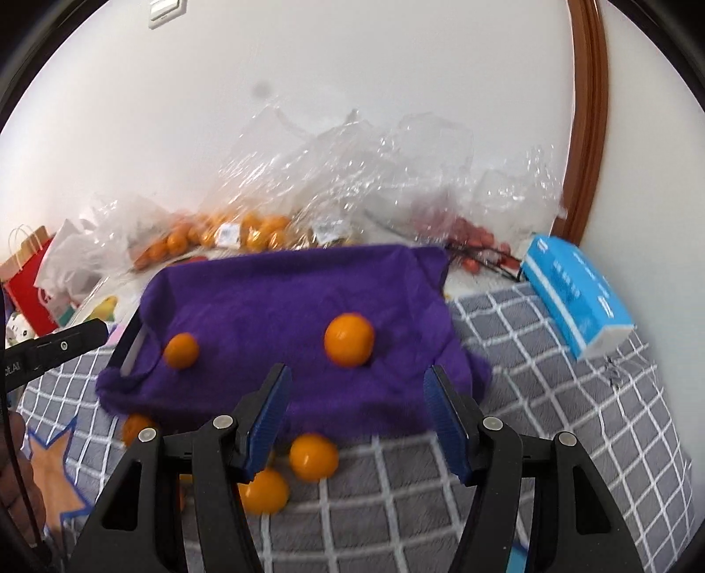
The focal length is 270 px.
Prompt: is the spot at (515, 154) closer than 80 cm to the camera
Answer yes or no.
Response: yes

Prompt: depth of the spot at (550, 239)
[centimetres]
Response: 26.8 cm

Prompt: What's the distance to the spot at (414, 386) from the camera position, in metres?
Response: 0.205 m

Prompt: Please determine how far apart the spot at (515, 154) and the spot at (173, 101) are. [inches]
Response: 24.9 in

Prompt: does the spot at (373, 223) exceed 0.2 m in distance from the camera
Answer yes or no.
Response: yes

